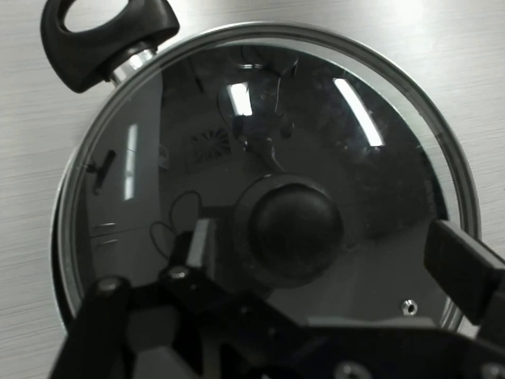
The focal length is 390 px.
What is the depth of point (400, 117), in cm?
24.3
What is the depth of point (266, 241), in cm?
17.6
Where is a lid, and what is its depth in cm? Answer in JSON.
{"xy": [335, 230], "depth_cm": 18.1}
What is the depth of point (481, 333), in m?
0.086
